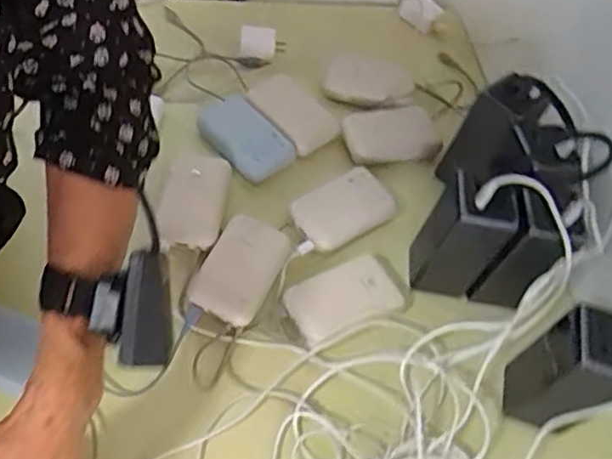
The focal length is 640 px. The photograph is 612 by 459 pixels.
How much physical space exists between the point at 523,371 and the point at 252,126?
0.353 m

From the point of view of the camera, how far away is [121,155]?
15.05 inches

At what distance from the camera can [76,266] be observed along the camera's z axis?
1.243 feet

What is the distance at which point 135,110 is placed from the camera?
39.2 centimetres

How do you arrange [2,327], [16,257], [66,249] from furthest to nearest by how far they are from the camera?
1. [16,257]
2. [2,327]
3. [66,249]

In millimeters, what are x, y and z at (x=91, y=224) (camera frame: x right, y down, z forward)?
(-131, -3, 377)

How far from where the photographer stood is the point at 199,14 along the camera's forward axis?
32.21 inches

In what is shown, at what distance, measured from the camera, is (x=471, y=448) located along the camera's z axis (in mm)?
562

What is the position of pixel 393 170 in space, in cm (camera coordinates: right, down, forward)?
(9.2, -6.5, 71.3)

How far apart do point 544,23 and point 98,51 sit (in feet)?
1.829

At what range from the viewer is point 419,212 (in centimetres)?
70.9

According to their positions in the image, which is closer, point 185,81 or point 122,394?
point 122,394

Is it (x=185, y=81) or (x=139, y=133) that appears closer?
(x=139, y=133)

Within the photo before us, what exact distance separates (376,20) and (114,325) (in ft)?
2.106

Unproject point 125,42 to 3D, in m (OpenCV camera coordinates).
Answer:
(-0.108, -0.112, 0.369)

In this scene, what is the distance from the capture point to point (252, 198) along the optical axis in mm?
670

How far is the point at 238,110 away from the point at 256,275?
23.3 centimetres

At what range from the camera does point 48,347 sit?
371 millimetres

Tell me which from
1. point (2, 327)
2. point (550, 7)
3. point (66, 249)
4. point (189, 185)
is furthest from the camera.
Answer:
point (550, 7)

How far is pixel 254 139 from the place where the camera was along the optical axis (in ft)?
2.231

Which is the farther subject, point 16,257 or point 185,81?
point 185,81

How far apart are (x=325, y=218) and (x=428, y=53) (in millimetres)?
343

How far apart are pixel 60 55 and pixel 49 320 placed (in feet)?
0.517
